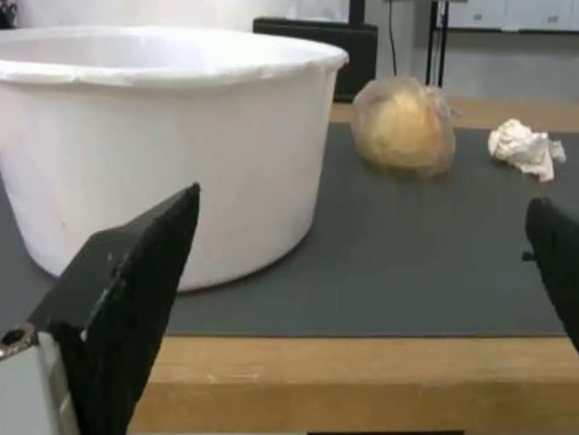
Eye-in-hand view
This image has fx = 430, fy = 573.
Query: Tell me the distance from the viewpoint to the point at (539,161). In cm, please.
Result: About 42.6 centimeters.
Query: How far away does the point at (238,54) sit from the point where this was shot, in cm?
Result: About 36.4 centimeters.
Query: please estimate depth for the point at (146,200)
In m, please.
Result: About 0.204 meters.
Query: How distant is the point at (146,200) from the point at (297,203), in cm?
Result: About 9.2 centimeters.
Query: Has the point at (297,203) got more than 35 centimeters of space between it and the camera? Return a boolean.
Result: False
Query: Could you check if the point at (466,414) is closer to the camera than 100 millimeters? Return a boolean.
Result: False
